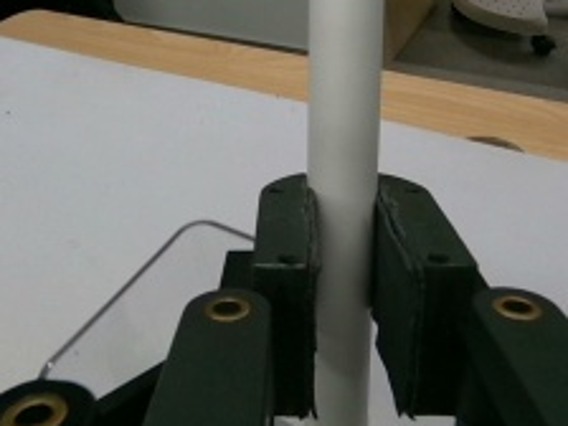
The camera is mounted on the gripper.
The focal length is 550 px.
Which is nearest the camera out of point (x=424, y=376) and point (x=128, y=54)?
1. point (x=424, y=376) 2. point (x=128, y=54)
1
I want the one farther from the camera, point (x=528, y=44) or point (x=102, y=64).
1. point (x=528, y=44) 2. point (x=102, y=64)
1
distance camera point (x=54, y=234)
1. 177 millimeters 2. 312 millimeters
2
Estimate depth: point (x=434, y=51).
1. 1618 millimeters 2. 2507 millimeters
1
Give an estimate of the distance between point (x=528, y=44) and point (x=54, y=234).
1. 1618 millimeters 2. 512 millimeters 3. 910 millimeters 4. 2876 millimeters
1
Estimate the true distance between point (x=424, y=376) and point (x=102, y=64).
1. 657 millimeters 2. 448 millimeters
2
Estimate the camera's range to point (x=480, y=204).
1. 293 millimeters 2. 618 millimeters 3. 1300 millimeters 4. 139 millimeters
1
